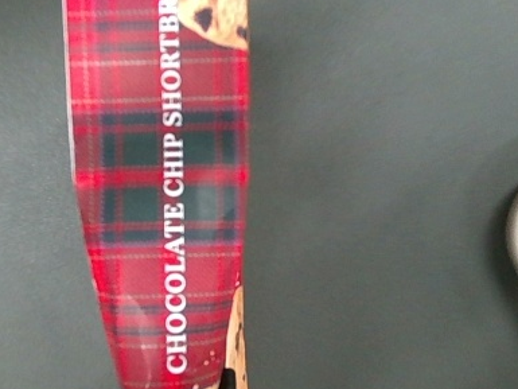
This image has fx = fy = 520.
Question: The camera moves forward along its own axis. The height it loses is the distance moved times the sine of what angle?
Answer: Approx. 82 deg

